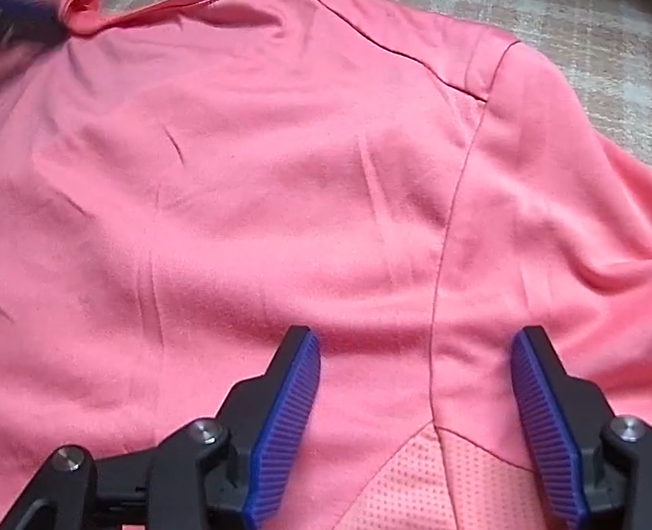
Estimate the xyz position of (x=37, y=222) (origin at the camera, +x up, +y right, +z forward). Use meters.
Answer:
(0.013, -0.112, 0.163)

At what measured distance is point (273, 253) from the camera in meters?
0.135

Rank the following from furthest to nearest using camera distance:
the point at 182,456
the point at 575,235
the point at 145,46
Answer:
1. the point at 145,46
2. the point at 575,235
3. the point at 182,456

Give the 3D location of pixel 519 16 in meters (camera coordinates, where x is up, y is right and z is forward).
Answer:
(0.102, 0.077, 0.169)

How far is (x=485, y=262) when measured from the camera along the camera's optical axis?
0.410 feet

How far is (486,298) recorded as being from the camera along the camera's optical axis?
12.0 cm

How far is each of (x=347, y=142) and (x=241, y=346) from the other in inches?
2.72

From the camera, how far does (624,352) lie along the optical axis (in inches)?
4.03

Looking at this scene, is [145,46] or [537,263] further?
[145,46]

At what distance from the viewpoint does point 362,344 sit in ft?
0.403

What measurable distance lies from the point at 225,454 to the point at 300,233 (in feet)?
0.241

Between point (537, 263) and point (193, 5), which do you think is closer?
point (537, 263)

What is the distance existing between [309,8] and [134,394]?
0.160m

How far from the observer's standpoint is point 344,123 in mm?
151

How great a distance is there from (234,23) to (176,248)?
0.107m

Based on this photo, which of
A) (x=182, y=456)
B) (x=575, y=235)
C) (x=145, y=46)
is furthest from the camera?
(x=145, y=46)

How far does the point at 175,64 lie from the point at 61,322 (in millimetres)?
110

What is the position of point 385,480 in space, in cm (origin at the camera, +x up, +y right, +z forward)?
(-5.0, 1.2, 10.4)

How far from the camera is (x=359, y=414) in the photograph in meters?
0.115

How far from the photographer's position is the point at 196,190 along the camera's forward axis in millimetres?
152

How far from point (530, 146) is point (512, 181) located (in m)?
0.014

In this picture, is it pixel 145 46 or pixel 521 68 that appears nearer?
pixel 521 68

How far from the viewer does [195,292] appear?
13.3 cm
